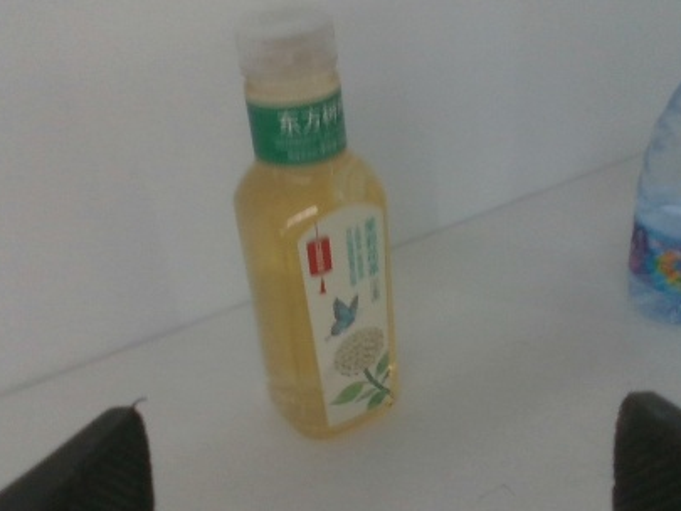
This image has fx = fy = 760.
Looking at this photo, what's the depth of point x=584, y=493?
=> 35.8 cm
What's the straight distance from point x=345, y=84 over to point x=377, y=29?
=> 4.0 cm
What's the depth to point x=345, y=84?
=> 48.9 cm
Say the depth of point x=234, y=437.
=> 40.6 cm
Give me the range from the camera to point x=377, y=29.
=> 48.3 cm
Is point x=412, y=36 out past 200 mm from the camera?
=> yes
